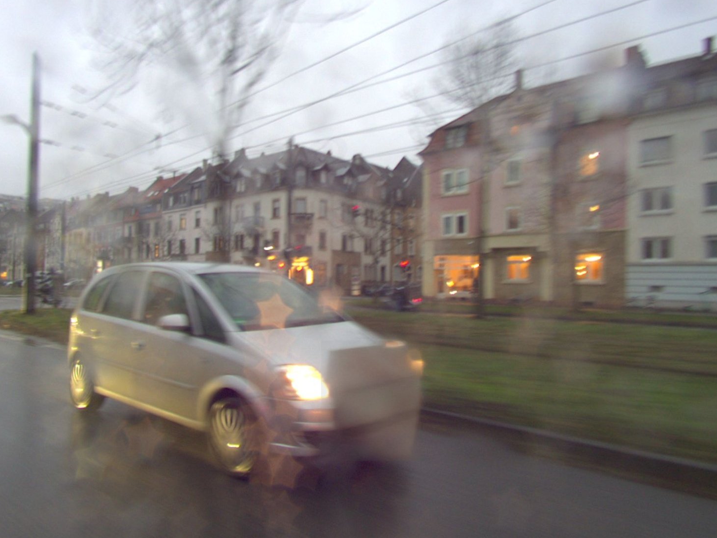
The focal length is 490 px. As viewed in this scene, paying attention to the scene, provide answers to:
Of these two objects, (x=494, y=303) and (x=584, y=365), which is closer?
(x=584, y=365)

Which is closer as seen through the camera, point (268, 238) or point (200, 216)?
point (268, 238)

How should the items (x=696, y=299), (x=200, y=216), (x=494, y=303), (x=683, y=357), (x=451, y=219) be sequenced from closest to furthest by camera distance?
(x=683, y=357), (x=696, y=299), (x=494, y=303), (x=451, y=219), (x=200, y=216)

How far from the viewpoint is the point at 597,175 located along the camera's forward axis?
1389 inches

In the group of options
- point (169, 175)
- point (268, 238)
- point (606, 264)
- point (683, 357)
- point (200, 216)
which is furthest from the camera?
point (200, 216)

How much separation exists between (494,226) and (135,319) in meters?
36.5

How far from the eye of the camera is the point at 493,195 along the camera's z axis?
38.5 meters

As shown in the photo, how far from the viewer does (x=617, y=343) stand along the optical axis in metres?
12.1

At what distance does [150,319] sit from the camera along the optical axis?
13.6 ft

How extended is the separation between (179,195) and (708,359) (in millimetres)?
68815

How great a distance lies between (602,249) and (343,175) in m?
31.4

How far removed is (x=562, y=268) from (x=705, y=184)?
30.4 ft

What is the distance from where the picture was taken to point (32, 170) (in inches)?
583

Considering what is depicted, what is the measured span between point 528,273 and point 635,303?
6.77 meters

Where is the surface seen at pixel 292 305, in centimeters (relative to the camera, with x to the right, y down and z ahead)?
(-70, 37, 510)

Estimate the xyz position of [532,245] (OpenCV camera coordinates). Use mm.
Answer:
(12282, -1674, 36625)

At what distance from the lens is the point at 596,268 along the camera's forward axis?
39.4 m

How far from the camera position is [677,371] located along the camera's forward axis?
8056mm

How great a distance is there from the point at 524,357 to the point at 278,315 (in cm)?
565

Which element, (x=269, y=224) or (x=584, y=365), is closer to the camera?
(x=584, y=365)

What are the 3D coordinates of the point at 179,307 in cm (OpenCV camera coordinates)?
(-156, 32, 416)

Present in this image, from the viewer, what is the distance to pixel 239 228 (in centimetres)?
5872

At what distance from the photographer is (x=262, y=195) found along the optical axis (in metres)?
55.5
